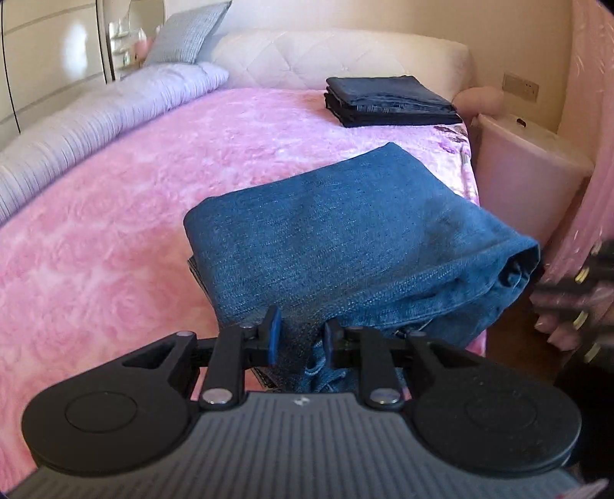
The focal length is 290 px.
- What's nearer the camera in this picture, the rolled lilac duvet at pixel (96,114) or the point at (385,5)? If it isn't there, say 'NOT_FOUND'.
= rolled lilac duvet at pixel (96,114)
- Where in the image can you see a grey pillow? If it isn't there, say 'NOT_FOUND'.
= (188,34)
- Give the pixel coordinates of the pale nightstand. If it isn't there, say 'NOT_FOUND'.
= (526,161)
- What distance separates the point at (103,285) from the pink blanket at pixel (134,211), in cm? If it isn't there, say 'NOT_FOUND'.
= 14.7
